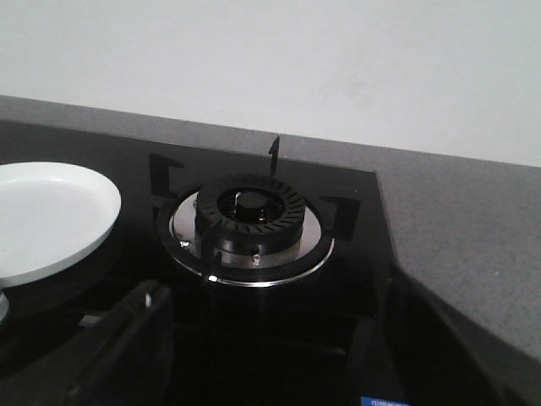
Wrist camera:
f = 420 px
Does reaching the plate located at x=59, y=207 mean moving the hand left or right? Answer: From what I can see, left.
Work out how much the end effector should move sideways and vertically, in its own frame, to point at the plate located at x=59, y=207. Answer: The gripper should go 21.6 cm to the left and 9.2 cm down.
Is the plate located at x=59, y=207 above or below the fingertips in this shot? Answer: The plate located at x=59, y=207 appears above the fingertips in the shot.
